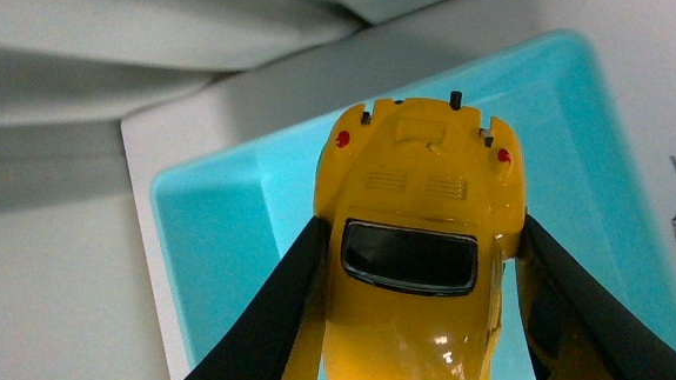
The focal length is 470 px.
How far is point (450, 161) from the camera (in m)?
0.087
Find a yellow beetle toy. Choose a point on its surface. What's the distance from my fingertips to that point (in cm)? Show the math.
Where the fingertips would meet: at (408, 221), depth: about 10.2 cm
Yellow beetle toy: at (415, 245), depth: about 8.4 cm
Forward = object depth - fingertip depth = 8.4 - 10.2 = -1.8 cm
Right of the fingertips: about 0.0 cm
Down from the fingertips: about 0.1 cm
Total distance = sqrt(forward^2 + right^2 + down^2) = sqrt((-1.8)^2 + 0.0^2 + 0.1^2) = 1.8 cm
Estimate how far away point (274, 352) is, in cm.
6.4
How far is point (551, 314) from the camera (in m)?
0.077
